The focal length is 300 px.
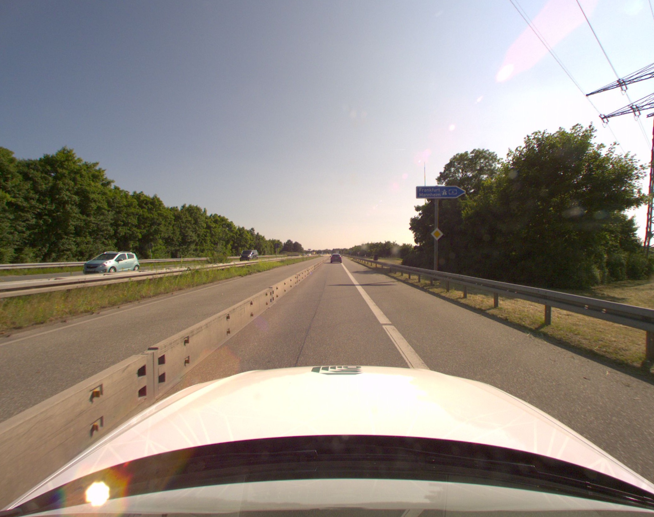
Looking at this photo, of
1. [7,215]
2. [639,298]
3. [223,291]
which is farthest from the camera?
[7,215]

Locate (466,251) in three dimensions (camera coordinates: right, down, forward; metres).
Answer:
(11.47, -0.57, 24.72)

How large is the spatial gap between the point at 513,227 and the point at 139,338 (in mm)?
21884

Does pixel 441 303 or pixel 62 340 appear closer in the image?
pixel 62 340

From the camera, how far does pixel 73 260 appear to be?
92.5 feet

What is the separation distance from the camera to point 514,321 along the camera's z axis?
6.53 m

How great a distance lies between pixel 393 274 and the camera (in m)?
21.3

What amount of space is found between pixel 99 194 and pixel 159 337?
107ft

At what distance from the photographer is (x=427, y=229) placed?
34.1 m

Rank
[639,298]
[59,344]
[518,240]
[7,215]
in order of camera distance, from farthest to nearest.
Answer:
[7,215], [518,240], [639,298], [59,344]

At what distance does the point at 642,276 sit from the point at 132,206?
191 feet

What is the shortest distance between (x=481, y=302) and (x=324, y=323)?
5421 millimetres

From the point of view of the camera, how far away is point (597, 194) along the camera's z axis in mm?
18853

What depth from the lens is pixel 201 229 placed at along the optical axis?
53143 mm

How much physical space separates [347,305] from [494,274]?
1773 cm

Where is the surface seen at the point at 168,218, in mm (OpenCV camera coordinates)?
(-22187, -5570, 42941)

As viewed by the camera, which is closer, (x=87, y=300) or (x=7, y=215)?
(x=87, y=300)

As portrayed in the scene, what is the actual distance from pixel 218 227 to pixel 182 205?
906 centimetres

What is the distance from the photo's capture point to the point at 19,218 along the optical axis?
23.9m

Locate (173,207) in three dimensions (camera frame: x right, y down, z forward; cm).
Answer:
(-2646, -875, 5265)

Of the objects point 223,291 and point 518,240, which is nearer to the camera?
point 223,291

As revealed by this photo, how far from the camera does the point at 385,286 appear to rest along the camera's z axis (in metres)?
14.3

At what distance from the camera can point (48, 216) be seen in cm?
2680
